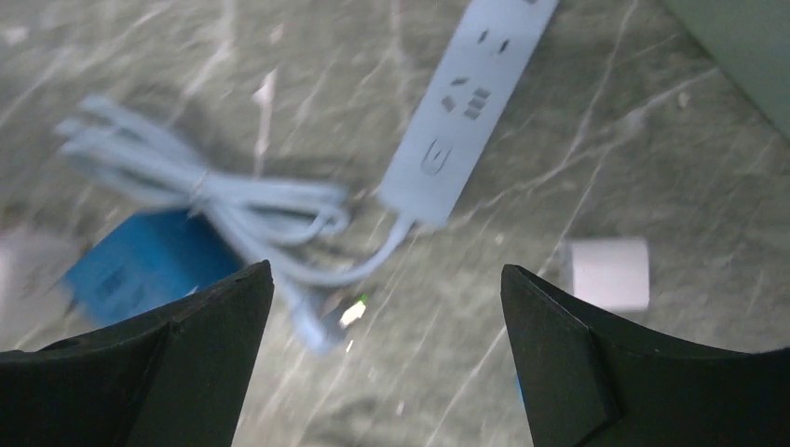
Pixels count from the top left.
Report the 3D vector pointing from the gripper's fingertips to the pale blue power strip. Axes: x right, y up, z backward. Units: centimeters.
(4.2, 7.5, -8.0)

how far away is the small white charger from the gripper's fingertips in x, y and z? use centimeters and camera axes x right, y up, z backward, measuring from the fingertips.
(12.5, -1.0, -8.0)

